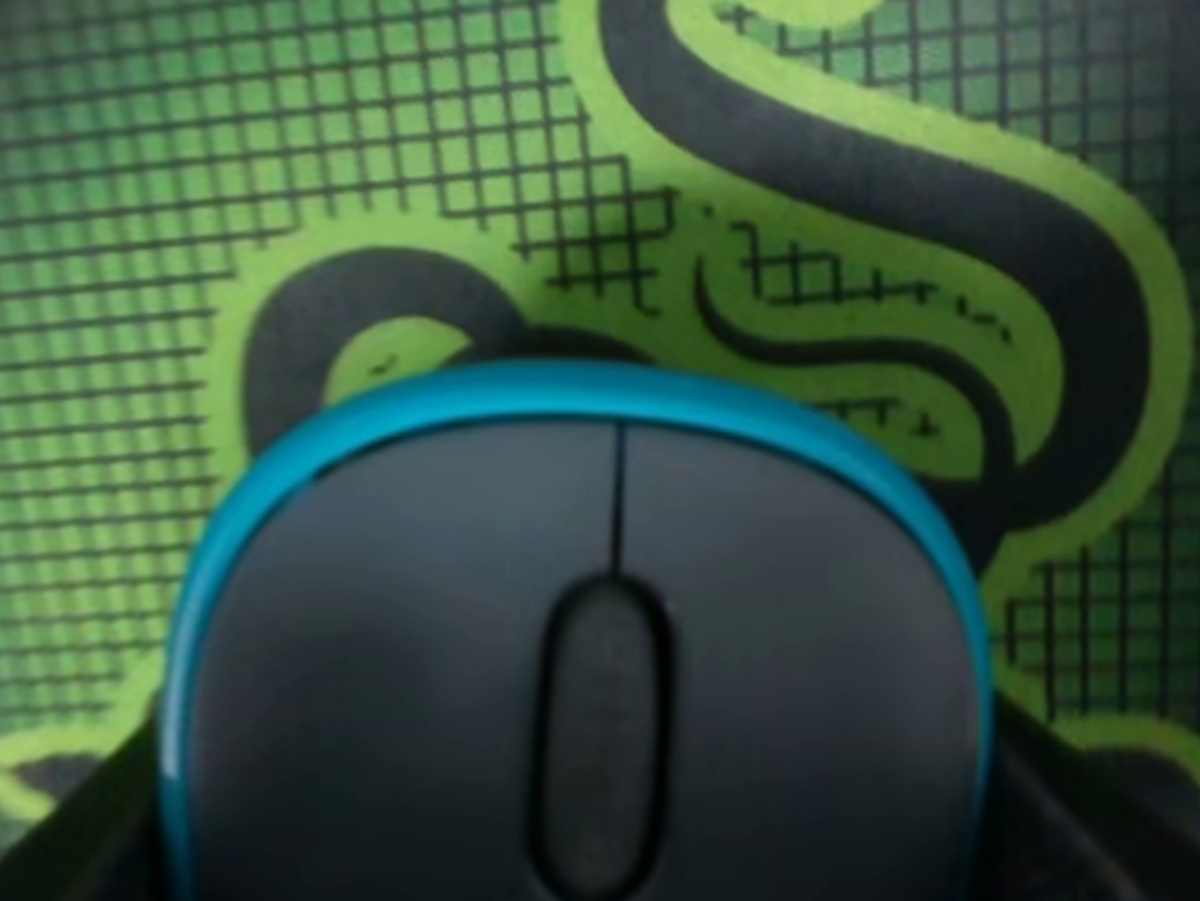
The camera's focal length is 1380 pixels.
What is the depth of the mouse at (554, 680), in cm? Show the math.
Actual span ~ 5.3 cm
Edge pixels: (168, 680), (990, 680)
Apparent span = 990 - 168 = 822 px
Distance = focal length * actual span / apparent span = 1380 * 5.3 / 822 = 8.9 cm
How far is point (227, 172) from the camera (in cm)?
13.5
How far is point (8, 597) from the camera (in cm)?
15.3
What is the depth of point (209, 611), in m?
0.09
